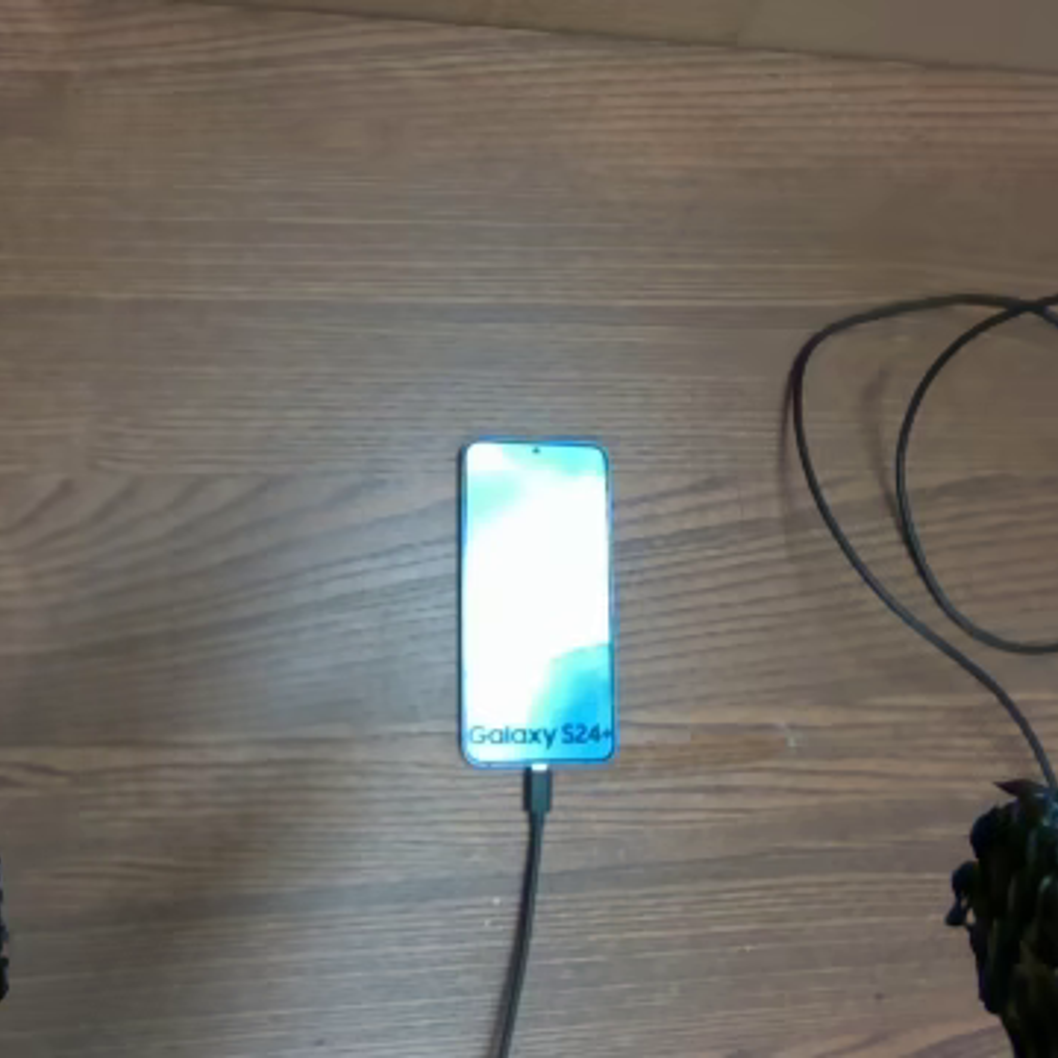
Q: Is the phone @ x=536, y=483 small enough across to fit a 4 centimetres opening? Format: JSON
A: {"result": false}
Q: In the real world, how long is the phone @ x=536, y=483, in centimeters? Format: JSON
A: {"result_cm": 15.7}
